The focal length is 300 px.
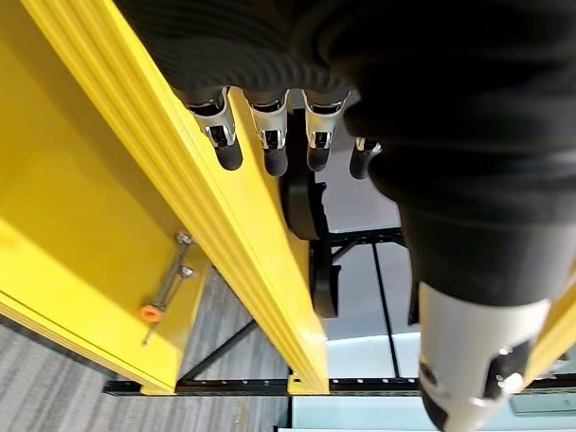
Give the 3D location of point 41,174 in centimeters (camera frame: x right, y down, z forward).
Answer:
(-39.0, -6.4, 48.1)

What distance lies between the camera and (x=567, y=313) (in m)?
0.286

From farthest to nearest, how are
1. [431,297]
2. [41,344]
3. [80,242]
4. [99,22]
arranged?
[41,344] > [80,242] > [99,22] > [431,297]

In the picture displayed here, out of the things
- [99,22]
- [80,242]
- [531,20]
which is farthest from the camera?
[80,242]

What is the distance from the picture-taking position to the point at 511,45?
4.1 centimetres

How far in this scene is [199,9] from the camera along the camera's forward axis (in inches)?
2.69

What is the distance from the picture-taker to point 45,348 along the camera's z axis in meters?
0.593

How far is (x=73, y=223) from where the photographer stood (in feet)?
1.683

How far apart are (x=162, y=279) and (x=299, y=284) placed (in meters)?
0.379

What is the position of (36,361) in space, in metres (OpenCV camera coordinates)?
(-0.490, 0.284, 0.568)

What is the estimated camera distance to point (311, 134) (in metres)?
0.160

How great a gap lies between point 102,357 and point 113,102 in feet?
1.606

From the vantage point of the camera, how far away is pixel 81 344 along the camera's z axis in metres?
0.470

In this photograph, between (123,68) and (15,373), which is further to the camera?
(15,373)

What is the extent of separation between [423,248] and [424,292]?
1.2 centimetres

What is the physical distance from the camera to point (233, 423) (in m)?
1.192

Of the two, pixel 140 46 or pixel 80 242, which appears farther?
pixel 80 242

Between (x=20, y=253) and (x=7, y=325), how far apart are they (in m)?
0.236

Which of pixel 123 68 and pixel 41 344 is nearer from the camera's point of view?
pixel 123 68

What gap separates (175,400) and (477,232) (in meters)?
1.101

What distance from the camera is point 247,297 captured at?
0.343 meters

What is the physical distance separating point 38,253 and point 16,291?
6.2 cm

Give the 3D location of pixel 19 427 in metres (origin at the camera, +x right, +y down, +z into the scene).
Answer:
(-0.478, 0.377, 0.505)
